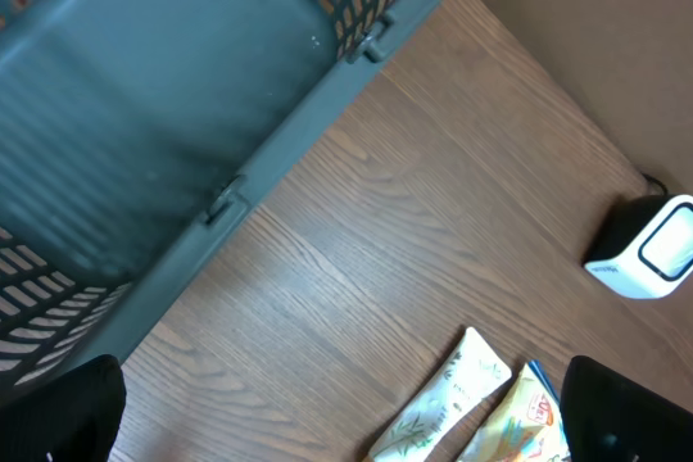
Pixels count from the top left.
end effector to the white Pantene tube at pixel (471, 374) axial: 291 mm
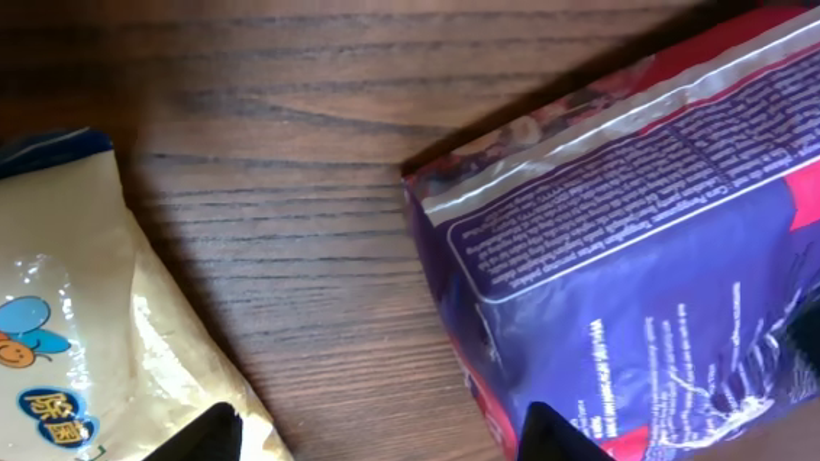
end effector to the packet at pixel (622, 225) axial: 18 mm
